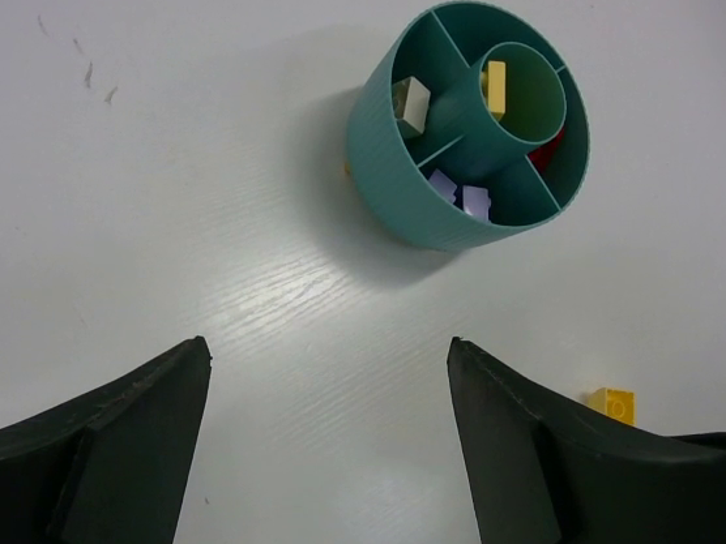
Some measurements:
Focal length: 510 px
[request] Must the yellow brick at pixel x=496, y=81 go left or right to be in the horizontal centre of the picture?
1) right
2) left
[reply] 2) left
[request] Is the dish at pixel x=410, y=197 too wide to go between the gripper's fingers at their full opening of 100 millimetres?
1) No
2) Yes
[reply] 2) Yes
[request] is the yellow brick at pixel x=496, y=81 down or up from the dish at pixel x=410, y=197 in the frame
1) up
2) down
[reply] 1) up
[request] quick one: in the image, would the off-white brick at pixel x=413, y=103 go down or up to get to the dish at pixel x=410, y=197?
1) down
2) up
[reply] 1) down
